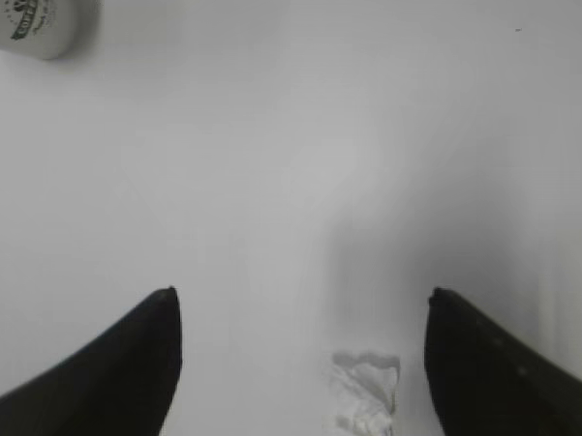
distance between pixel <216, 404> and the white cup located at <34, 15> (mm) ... 306
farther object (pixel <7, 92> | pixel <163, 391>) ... pixel <7, 92>
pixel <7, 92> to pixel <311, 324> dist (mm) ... 306
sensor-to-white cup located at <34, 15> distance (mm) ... 335
